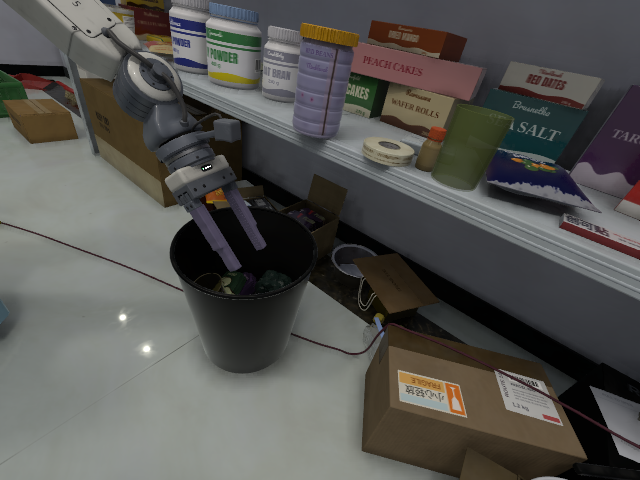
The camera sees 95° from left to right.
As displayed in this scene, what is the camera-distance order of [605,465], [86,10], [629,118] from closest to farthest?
[86,10]
[605,465]
[629,118]

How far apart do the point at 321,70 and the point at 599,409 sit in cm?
78.6

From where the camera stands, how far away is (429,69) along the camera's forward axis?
0.61m

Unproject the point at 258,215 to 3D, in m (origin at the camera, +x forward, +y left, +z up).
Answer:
(0.681, 0.144, 0.057)

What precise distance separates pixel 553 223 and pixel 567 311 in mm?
544

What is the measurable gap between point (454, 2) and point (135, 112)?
73.9cm

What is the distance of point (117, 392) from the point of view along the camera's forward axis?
591 mm

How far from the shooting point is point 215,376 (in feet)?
2.13

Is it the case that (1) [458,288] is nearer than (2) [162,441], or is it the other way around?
(2) [162,441]

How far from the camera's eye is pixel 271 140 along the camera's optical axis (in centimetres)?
121.5

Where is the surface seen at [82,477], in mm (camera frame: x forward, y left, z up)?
(481, 392, -392)

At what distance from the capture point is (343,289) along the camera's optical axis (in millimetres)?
939

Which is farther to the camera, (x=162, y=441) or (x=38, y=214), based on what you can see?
(x=38, y=214)

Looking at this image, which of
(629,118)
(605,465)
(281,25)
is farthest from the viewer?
(281,25)

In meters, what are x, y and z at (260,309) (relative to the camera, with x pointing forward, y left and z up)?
(0.498, 0.102, -0.119)

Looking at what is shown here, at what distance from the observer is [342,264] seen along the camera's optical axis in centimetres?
103.6

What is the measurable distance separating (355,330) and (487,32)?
0.79 metres

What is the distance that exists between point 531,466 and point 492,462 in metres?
0.09

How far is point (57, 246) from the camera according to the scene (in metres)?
0.88

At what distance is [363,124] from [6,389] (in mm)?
904

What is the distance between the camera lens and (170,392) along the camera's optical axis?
0.61m

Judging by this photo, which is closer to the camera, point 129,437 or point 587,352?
point 129,437

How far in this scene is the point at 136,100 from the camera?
34.6cm
